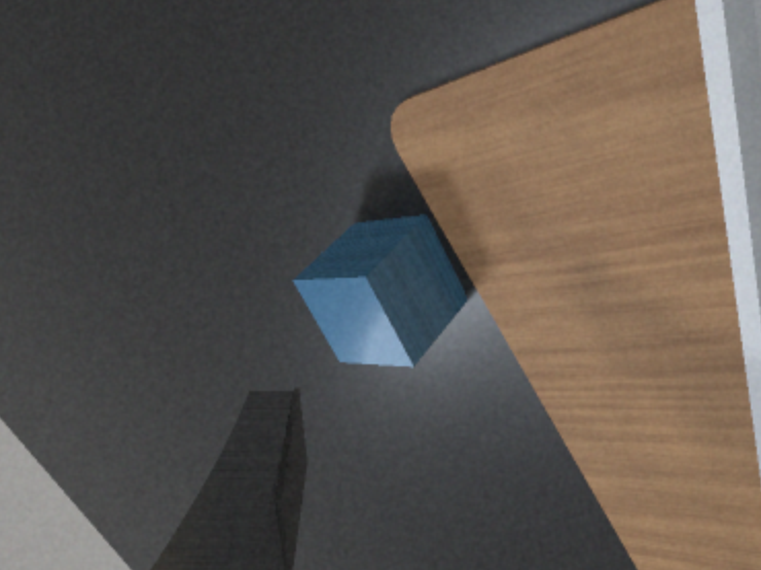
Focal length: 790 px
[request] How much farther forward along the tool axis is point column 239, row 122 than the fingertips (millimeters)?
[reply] 194 mm
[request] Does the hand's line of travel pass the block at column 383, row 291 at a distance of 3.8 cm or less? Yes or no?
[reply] no
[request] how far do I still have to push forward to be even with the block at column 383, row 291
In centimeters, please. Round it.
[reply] 12 cm
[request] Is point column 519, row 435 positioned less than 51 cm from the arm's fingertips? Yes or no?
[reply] yes
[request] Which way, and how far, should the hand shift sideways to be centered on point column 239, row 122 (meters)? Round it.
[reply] left: 0.08 m
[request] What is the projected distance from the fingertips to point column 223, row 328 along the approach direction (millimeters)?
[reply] 236 mm
